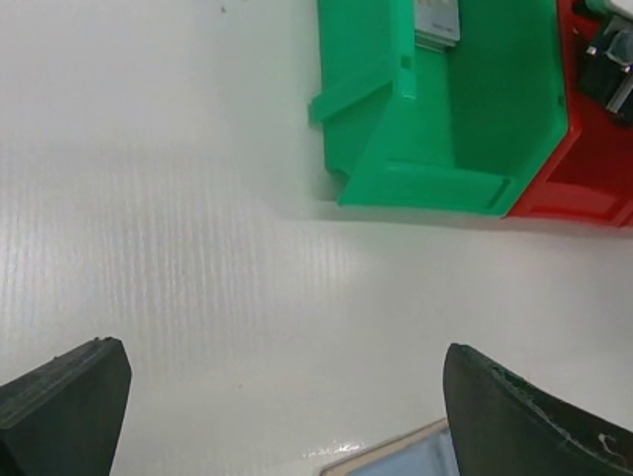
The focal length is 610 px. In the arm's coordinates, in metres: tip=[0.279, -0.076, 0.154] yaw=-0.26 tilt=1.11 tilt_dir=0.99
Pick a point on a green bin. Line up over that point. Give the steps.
Green bin: pixel (446, 130)
Spot straight below the gripper: (124, 354)
Error right in the image ≈ 0.196 m
Error up in the image ≈ 0.144 m
Image right, in the arm's axes = (cos(yaw), sin(yaw)) = (cos(-0.26), sin(-0.26)) = (0.966, -0.257)
Image up, in the arm's axes = (-sin(yaw), cos(yaw)) = (0.257, 0.966)
Move = error right * image right + error up * image up = 0.196 * (0.966, -0.257) + 0.144 * (0.257, 0.966) = (0.226, 0.089) m
Target = tip + move = (0.279, -0.076) + (0.226, 0.089) = (0.505, 0.013) m
Length of the move = sqrt(0.226^2 + 0.089^2) = 0.243 m
Lined up before the move (within 0.02 m)? 0.243 >= 0.02, so no
